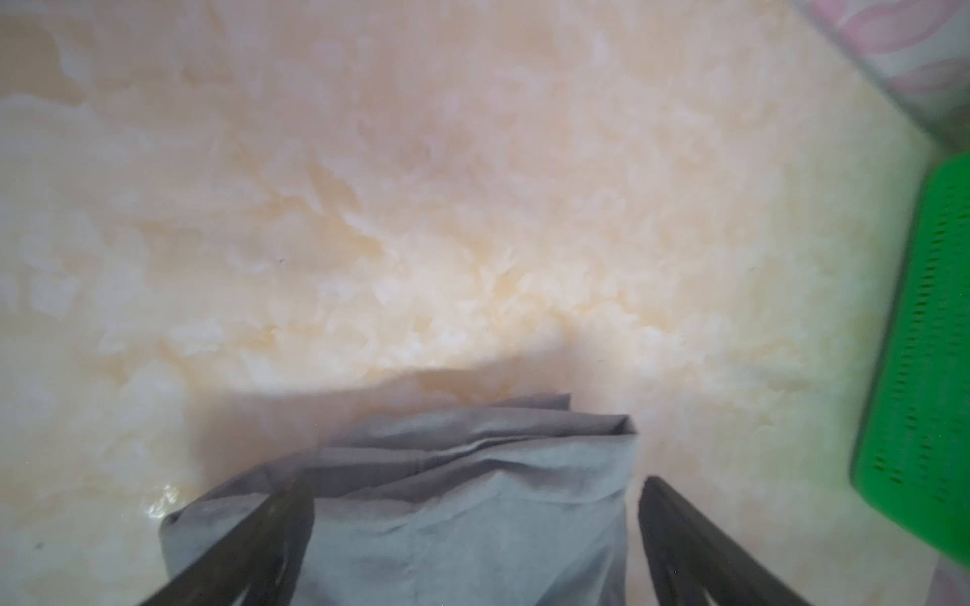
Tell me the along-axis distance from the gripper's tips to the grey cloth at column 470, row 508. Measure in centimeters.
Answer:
5.0 cm
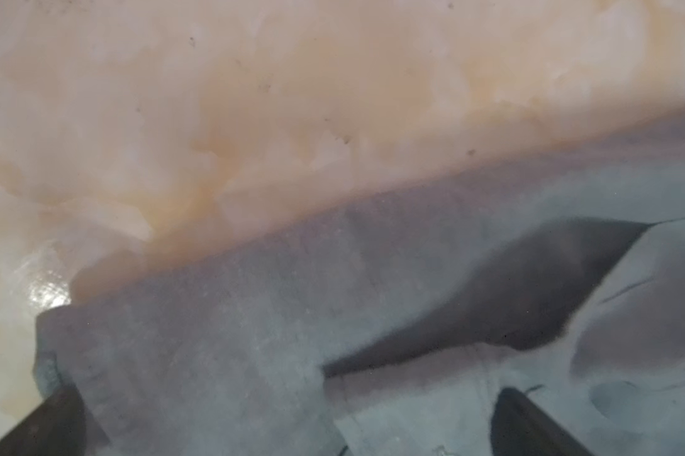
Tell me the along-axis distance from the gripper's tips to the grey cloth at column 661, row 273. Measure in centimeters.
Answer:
6.1 cm
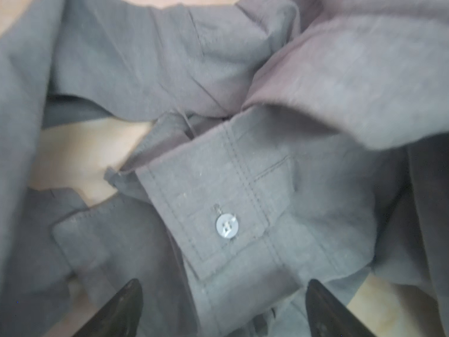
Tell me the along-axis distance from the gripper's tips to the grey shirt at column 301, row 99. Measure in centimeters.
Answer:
1.5 cm
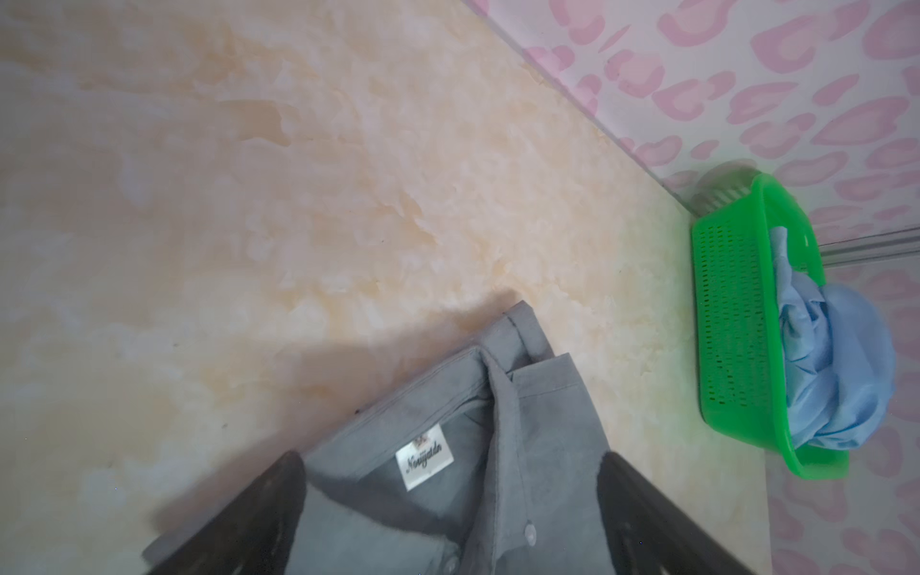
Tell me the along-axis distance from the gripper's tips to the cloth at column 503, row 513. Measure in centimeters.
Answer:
6.6 cm
